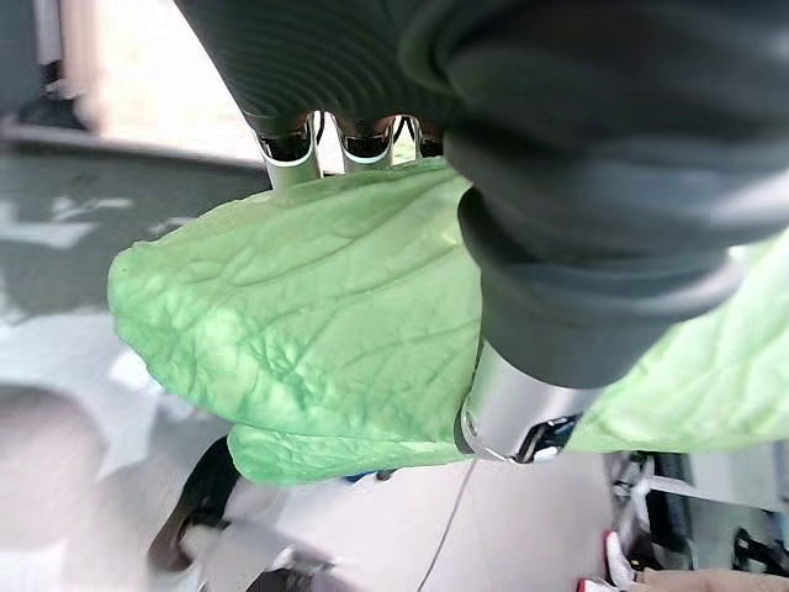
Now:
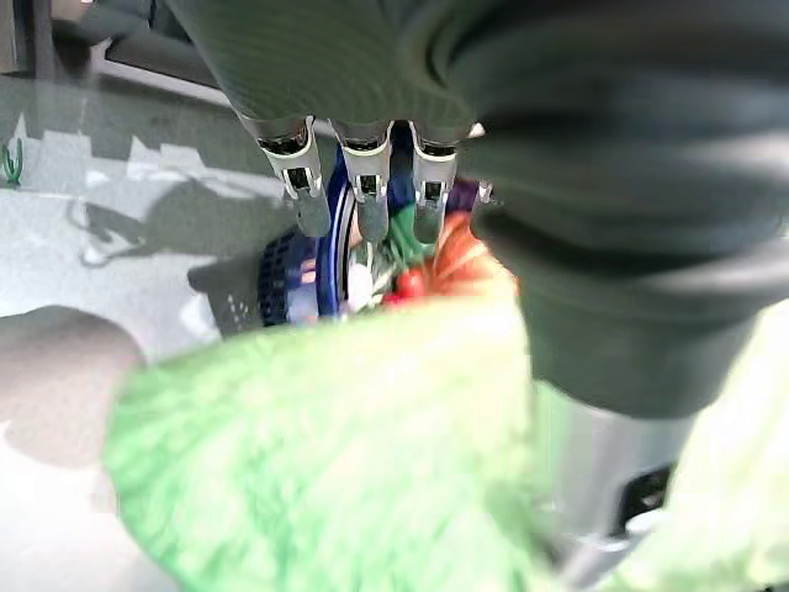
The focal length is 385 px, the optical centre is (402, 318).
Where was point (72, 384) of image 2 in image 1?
[24, 463]
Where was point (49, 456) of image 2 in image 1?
[12, 542]
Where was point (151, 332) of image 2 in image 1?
[102, 395]
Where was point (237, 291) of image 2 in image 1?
hidden
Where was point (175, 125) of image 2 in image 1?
[103, 180]
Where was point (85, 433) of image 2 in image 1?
[47, 512]
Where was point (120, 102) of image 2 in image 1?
[38, 164]
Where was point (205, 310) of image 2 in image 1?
hidden
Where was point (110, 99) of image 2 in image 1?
[27, 162]
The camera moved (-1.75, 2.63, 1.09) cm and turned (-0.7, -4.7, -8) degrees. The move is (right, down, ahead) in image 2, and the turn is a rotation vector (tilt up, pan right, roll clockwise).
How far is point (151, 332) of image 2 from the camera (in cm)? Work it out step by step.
Same point in image 1: (102, 395)
Lens distortion: small
With the camera's turn undone = (102, 395) rotated by (0.7, 4.7, 8) degrees = (143, 348)
Shift in y = 348 - 332 = 16 px
Pixels from centre = 348 - 318 = 30 px
Depth = (focal length × move down - pixels from centre × move ahead) / shift = (385 × 2.63 - 30 × 1.09) / 16 = (1012.55 - 32.7) / 16 = 979.85 / 16 = 61.2 cm
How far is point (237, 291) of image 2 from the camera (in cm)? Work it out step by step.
Same point in image 1: hidden, so can't triangulate
Depth ≈ 69.2 cm
